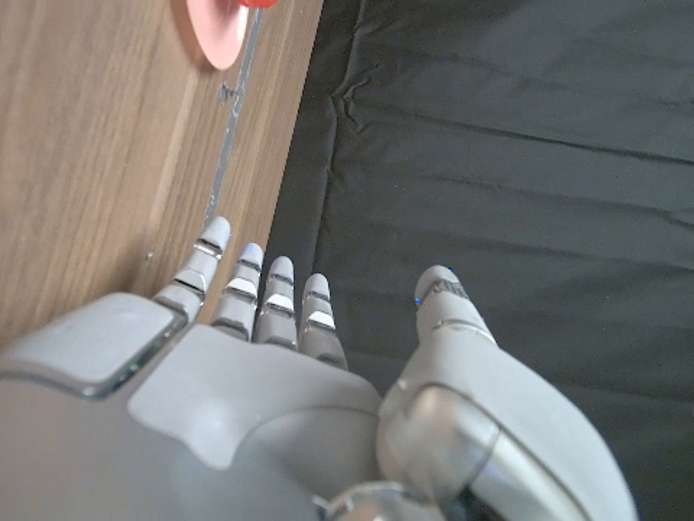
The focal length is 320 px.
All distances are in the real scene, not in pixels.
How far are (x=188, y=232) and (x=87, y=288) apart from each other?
0.336ft

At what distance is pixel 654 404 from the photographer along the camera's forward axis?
1.877ft

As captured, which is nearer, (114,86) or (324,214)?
(114,86)

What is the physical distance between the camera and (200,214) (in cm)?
25.6

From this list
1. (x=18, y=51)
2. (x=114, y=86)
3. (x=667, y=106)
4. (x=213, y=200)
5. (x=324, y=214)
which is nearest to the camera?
(x=18, y=51)

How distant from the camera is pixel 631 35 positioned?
0.626 m

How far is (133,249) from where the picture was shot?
17.5 centimetres

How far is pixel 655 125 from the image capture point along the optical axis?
2.025 ft

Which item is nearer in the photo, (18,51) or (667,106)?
(18,51)

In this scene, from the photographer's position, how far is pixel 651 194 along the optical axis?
60.6cm

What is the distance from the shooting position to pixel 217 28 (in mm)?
214

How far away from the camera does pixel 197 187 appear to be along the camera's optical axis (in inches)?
9.52

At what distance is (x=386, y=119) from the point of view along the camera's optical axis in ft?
1.878

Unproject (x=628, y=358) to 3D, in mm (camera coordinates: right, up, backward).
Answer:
(448, -147, -575)

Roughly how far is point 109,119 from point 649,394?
777 millimetres

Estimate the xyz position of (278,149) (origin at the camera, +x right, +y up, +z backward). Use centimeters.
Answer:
(-10.6, 15.4, -47.9)

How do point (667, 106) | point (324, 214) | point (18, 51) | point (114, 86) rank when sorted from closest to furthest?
point (18, 51) < point (114, 86) < point (324, 214) < point (667, 106)

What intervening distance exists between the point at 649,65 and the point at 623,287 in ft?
1.156

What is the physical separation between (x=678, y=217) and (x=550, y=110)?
26.4 cm

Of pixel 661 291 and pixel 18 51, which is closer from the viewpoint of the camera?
pixel 18 51

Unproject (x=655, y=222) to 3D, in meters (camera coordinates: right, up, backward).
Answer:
(0.504, 0.057, -0.602)

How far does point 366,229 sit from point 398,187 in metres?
0.086

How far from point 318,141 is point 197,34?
14.69 inches
